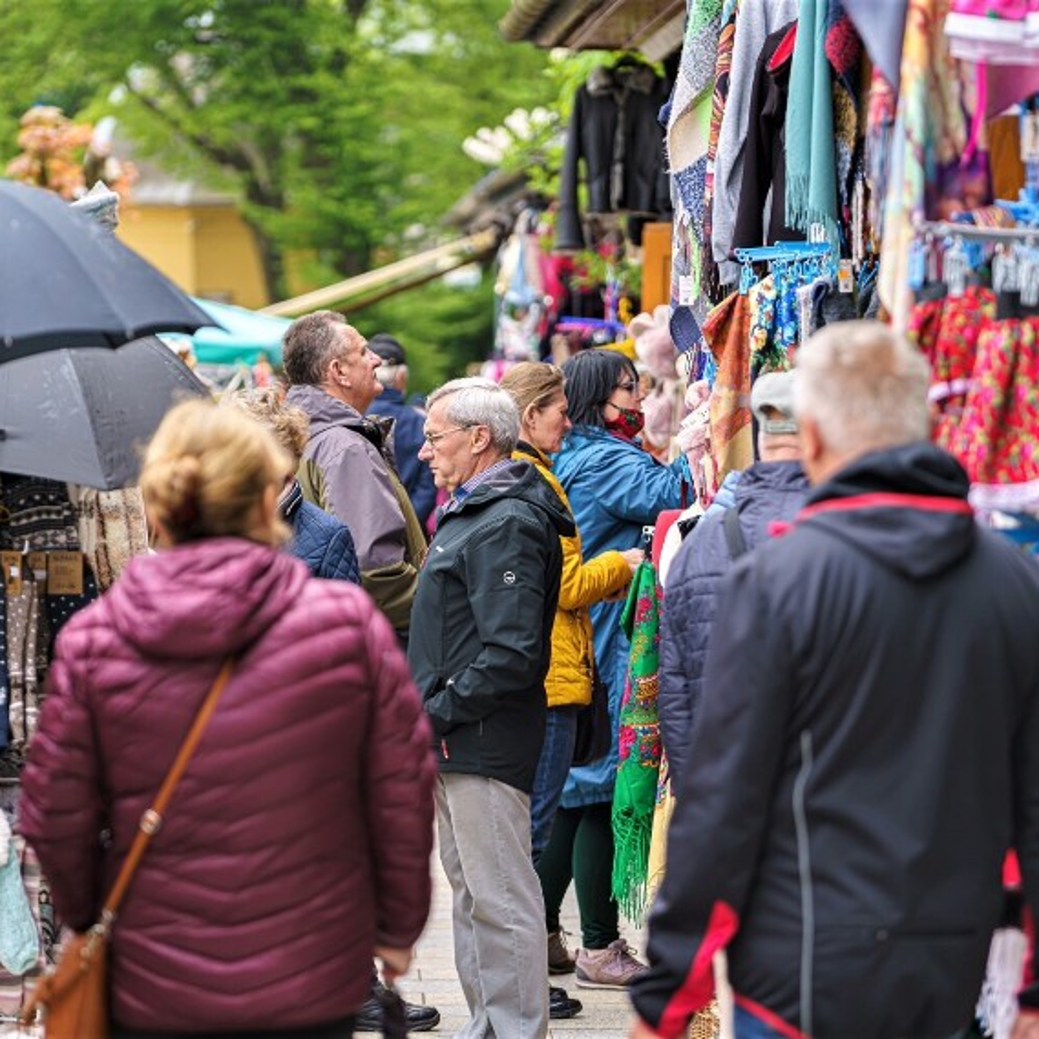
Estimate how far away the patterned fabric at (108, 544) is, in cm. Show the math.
Opposite edges: (103, 490), (103, 589)
True size ≈ 25.7 cm
Size in pixels = 589 - 490 = 99 px
Focal length ≈ 3820 px
Distance = focal length * true size / size in pixels = 3820 * 25.7 / 99 = 991.7 cm
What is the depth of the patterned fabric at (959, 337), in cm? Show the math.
Opposite edges: (963, 289), (963, 396)
True size ≈ 22.2 cm
Size in pixels = 396 - 289 = 107 px
Distance = focal length * true size / size in pixels = 3820 * 22.2 / 107 = 792.6 cm
